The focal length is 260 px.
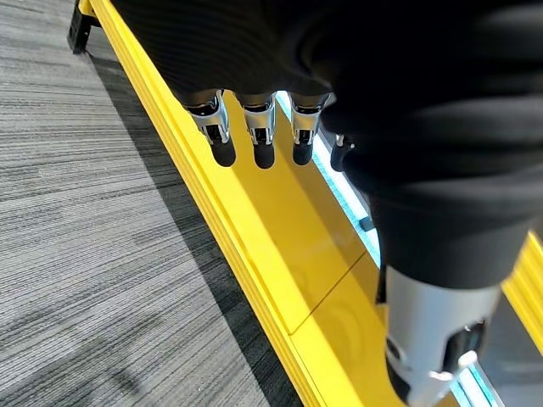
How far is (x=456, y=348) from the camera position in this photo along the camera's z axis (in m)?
0.063

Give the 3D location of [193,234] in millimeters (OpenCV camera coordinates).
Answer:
(-225, 42, 710)

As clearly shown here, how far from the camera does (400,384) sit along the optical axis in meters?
0.076

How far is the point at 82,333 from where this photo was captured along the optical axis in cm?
45.5

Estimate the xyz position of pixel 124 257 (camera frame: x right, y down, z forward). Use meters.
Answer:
(-0.323, 0.081, 0.563)

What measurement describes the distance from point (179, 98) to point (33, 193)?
0.578 meters

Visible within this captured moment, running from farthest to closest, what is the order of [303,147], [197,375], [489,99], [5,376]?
[197,375] → [5,376] → [303,147] → [489,99]

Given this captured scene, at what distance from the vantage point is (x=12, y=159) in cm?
50.7

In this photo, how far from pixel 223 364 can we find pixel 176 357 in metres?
0.112

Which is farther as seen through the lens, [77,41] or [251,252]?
[77,41]

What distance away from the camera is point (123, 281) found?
0.538m

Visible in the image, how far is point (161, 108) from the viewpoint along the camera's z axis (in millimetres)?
530

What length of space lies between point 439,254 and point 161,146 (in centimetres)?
85.2

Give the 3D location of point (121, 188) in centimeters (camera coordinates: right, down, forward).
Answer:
(-37.0, -7.2, 63.5)

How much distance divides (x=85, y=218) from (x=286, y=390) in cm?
61.4

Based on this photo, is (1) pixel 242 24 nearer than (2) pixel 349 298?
Yes

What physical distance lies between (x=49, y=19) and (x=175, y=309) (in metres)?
0.865

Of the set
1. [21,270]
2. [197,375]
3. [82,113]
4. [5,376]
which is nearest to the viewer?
[5,376]

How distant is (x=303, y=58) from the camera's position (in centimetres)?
6.4

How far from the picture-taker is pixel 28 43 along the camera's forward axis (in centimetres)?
64.5

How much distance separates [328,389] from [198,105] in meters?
0.545

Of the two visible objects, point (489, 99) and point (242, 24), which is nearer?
point (489, 99)

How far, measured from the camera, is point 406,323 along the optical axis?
0.066 meters
